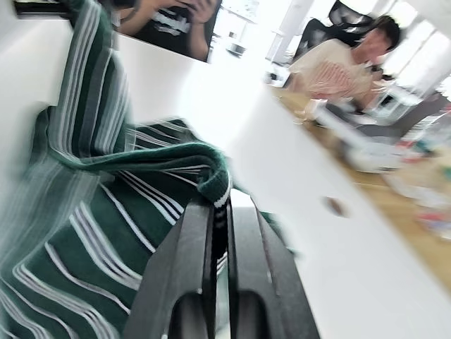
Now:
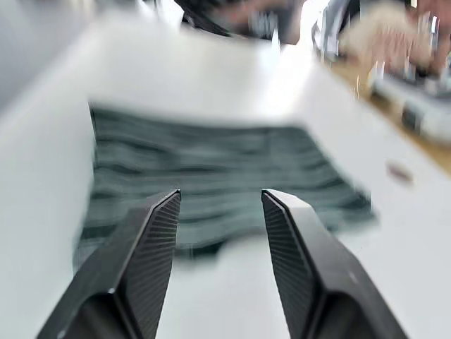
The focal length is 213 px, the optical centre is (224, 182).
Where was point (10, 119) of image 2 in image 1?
out of view
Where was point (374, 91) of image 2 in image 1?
[313, 120]
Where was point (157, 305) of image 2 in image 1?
on the gripper
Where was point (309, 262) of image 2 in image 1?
on the gripper
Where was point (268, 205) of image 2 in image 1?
on the gripper
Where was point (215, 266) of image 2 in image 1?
out of view
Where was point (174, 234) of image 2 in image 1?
on the gripper
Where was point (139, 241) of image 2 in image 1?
on the gripper
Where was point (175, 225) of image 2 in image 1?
on the gripper
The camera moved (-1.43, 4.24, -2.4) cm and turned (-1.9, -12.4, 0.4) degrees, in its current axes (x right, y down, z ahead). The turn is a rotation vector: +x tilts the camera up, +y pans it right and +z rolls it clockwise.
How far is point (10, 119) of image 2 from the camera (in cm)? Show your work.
In image 1: out of view, so can't triangulate
Depth by eye ~ 25.4 cm
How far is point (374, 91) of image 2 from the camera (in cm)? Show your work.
In image 1: (313, 120)
Lens distortion: small
With the camera's turn undone = (313, 120) rotated by (1.9, 12.4, -0.4) degrees = (374, 103)
Shift in y = 103 - 91 = 12 px
Pixels from centre = 103 - 182 = -79 px
Depth = (focal length * move down - pixels from centre * move ahead) / shift = (213 * 4.24 - (-79) * (-2.4)) / 12 = (903.12 - 189.6) / 12 = 713.52 / 12 = 59.5 cm
